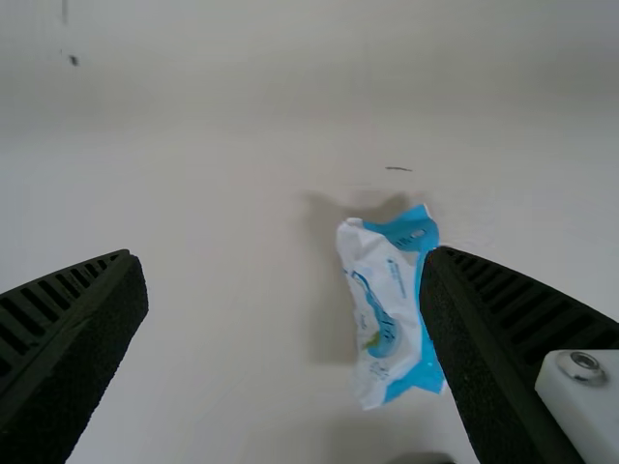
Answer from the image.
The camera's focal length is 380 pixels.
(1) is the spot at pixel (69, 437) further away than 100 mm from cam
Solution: No
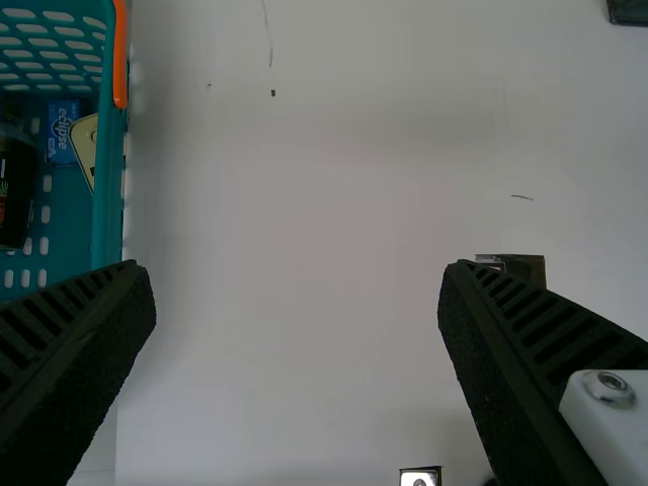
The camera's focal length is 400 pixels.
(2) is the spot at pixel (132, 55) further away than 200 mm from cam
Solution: Yes
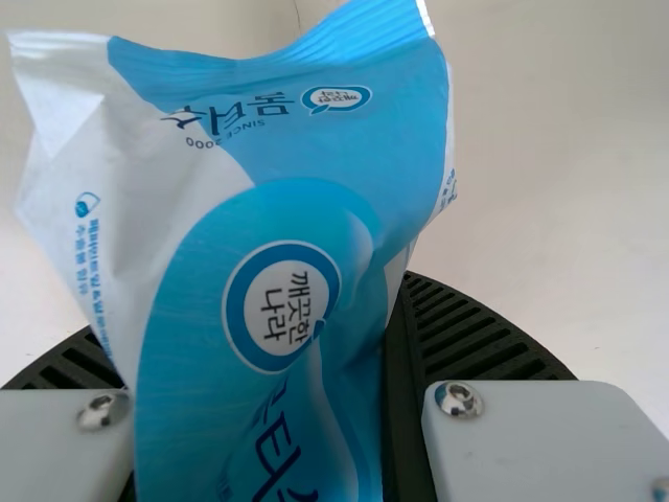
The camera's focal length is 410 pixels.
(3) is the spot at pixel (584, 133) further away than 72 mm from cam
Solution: Yes
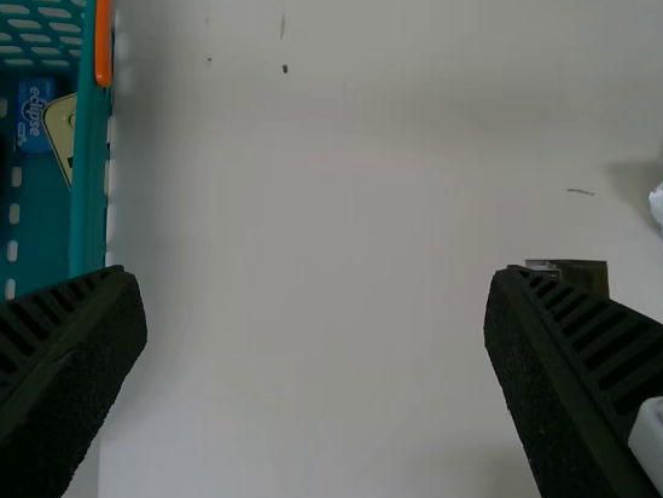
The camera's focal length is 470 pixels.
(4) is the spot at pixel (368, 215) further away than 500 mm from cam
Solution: No
